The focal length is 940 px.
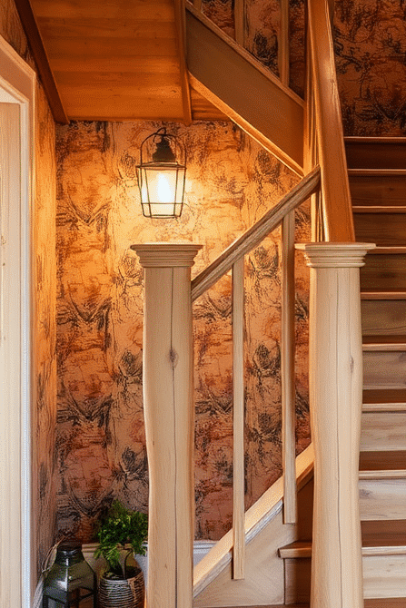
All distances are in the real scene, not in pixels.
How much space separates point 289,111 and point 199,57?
417mm

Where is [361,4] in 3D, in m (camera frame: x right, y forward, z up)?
(0.85, 4.83, 1.60)

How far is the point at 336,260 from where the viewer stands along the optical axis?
2541 millimetres

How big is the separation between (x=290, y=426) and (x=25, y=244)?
1.19 meters

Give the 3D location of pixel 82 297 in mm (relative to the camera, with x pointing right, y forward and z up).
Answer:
(-548, 4376, 37)

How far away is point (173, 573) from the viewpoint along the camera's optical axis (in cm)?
279

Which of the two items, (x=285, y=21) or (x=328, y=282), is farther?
(x=285, y=21)

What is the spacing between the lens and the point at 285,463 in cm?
292

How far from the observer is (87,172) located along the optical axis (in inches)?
169

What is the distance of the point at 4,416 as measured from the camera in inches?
133

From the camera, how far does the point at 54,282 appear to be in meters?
4.28

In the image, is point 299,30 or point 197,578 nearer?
point 197,578

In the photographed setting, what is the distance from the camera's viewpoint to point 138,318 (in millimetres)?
4392

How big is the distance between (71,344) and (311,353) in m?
2.04

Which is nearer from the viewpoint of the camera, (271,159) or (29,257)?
(29,257)

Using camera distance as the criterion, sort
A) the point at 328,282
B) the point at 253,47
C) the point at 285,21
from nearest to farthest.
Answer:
the point at 328,282 → the point at 285,21 → the point at 253,47

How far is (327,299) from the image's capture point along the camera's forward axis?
8.43ft

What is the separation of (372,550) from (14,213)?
1.65m

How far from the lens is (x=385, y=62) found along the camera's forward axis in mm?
4878

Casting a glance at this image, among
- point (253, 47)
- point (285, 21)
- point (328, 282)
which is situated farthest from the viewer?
point (253, 47)

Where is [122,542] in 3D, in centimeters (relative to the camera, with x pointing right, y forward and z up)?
(-33, 408, -99)

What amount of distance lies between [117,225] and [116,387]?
0.75m

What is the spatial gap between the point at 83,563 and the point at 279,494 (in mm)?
1105
